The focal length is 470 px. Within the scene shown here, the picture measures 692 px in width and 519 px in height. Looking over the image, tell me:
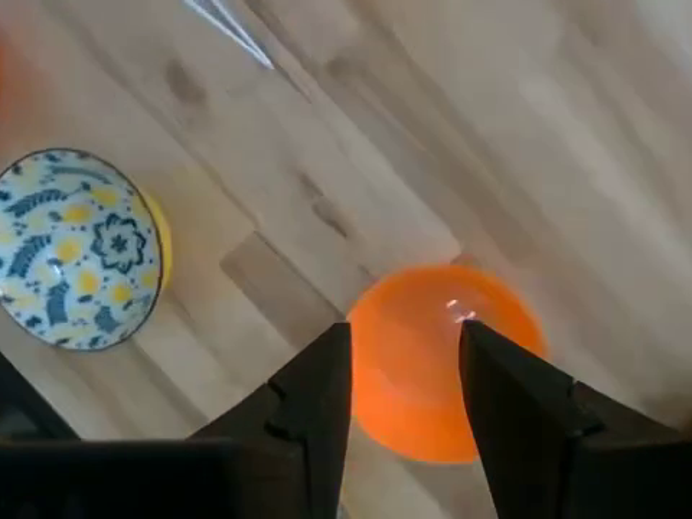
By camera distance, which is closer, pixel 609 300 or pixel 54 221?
pixel 609 300

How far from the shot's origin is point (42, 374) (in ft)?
1.187

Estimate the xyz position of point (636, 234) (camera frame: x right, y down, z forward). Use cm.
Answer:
(17.6, -1.5, 27.5)

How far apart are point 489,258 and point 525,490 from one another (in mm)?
233

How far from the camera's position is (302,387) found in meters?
0.072

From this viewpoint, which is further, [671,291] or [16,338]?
[16,338]

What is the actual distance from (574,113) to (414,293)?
146 mm

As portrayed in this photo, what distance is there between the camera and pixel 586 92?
269 millimetres

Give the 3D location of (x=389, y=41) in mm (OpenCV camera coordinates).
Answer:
(27, -134, 284)

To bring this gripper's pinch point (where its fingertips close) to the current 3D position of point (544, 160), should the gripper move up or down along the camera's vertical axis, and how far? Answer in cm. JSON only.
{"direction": "up", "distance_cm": 7.9}

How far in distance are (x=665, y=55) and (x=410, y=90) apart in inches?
5.76

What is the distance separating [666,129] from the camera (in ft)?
0.866

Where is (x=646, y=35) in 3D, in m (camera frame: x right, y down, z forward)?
(0.172, -0.128, 0.259)

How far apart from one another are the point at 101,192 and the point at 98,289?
0.069m

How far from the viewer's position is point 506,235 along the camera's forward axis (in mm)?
289

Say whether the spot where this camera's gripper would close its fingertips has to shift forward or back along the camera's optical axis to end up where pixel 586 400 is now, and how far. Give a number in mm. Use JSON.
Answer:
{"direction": "back", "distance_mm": 43}

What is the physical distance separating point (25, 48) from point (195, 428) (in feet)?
0.958

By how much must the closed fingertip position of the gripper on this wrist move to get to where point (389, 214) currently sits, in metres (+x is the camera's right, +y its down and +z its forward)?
(0.014, -0.048, 0.191)

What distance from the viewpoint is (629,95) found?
0.265 metres

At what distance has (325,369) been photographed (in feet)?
0.258

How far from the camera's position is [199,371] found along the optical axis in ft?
1.117

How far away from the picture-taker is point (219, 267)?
325mm

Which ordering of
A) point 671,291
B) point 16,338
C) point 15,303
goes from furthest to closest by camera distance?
point 16,338, point 15,303, point 671,291

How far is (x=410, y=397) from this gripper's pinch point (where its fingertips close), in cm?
21.8

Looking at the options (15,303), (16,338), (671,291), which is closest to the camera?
(671,291)

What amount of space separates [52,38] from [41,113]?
5.1 centimetres

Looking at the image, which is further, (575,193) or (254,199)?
(254,199)
